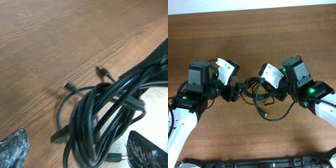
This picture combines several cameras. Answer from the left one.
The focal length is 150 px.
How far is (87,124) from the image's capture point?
0.12 metres

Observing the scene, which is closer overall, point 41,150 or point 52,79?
point 41,150

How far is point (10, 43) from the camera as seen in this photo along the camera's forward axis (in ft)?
1.02

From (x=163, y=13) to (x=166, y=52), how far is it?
56.6cm

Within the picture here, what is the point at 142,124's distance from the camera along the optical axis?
331mm

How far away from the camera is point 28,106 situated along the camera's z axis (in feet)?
0.87

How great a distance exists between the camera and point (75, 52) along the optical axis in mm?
355

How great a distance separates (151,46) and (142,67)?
366mm

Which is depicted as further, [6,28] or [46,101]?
[6,28]

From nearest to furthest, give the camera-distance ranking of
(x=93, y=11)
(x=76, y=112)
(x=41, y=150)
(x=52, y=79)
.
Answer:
(x=76, y=112)
(x=41, y=150)
(x=52, y=79)
(x=93, y=11)

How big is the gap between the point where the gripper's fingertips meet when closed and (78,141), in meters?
0.02

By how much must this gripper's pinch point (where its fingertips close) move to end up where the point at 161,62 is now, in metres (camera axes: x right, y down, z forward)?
(0.073, -0.053, 0.042)

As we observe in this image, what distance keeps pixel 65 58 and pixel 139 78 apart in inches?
8.80

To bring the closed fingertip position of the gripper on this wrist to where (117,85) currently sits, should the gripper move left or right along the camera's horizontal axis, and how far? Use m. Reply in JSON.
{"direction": "right", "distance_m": 0.035}

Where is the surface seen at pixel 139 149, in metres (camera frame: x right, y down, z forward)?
(0.029, 0.034, 0.080)

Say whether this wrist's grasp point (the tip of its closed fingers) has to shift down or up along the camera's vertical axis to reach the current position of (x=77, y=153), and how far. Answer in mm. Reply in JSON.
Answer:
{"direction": "down", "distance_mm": 21}

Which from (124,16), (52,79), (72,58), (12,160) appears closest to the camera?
(12,160)

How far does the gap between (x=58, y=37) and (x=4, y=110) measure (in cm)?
20.6

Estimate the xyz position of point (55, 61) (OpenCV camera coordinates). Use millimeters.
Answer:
(-62, -48, 326)

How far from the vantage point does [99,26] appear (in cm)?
42.6

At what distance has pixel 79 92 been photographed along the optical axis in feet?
1.03

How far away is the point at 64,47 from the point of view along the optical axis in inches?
13.86

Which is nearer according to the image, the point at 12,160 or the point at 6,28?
the point at 12,160

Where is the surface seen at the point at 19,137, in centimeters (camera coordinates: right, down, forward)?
(-3.5, 2.9, 8.0)

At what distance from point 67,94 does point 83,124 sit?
7.42 inches

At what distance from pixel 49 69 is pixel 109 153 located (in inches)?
7.82

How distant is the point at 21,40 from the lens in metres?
0.32
